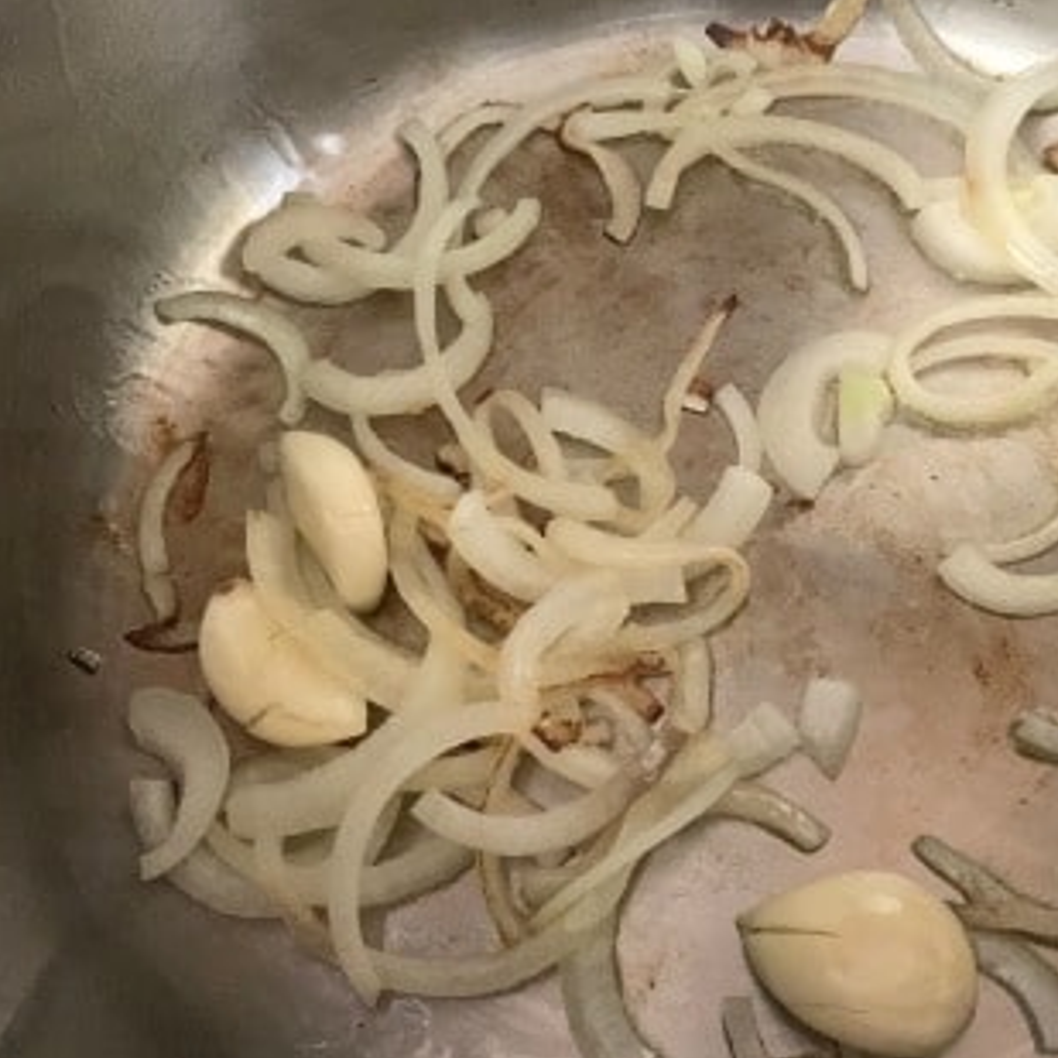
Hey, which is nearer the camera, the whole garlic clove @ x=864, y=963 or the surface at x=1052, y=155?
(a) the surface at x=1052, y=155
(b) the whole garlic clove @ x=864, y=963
(b) the whole garlic clove @ x=864, y=963
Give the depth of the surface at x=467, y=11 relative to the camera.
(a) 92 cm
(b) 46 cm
(b) 46 cm
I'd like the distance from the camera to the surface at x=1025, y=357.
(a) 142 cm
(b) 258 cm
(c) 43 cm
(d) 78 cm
(c) 43 cm
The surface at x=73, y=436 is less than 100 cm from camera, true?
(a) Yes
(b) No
(a) Yes
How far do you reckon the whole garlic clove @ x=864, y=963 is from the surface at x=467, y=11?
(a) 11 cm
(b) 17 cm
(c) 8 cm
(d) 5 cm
(b) 17 cm
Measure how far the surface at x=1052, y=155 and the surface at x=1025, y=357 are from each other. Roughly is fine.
4 cm
